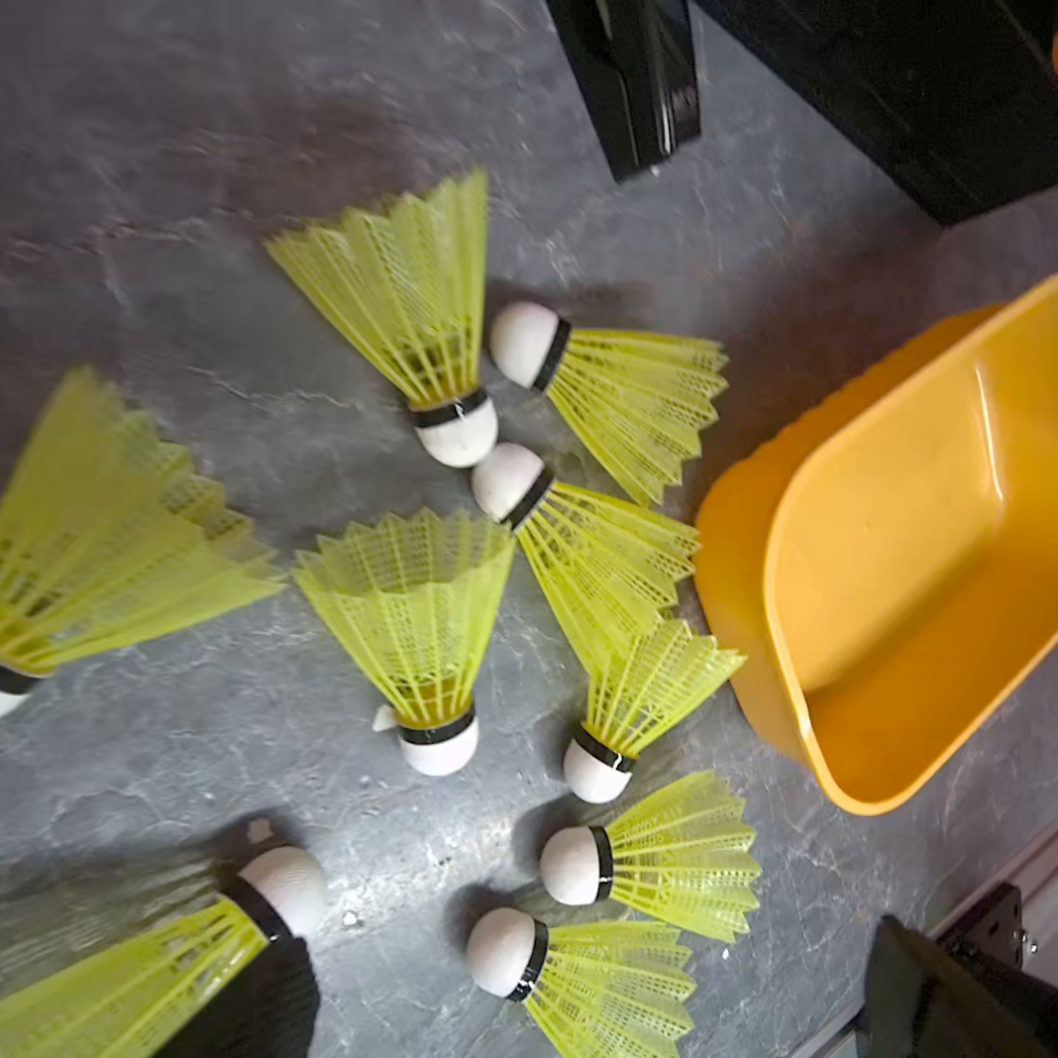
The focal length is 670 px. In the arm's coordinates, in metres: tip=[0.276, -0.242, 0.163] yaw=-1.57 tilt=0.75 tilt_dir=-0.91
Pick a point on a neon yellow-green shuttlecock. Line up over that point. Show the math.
Neon yellow-green shuttlecock: at (671, 864)
Where the gripper would land: (318, 744)
Error right in the picture: about 0.120 m
Error up in the picture: about -0.055 m
Picture right, in the arm's axes = (cos(yaw), sin(yaw)) = (cos(-1.57), sin(-1.57)) = (0.001, -1.000)
Picture up, in the arm's axes = (-sin(yaw), cos(yaw)) = (1.000, 0.001)
Move = error right * picture right + error up * picture up = 0.120 * (0.001, -1.000) + (-0.055) * (1.000, 0.001) = (-0.055, -0.120) m
Target = tip + move = (0.276, -0.242) + (-0.055, -0.120) = (0.221, -0.362) m
Length of the move = sqrt((-0.055)^2 + (-0.120)^2) = 0.132 m
Lined up to begin with (within 0.02 m)? 0.132 >= 0.02, so no
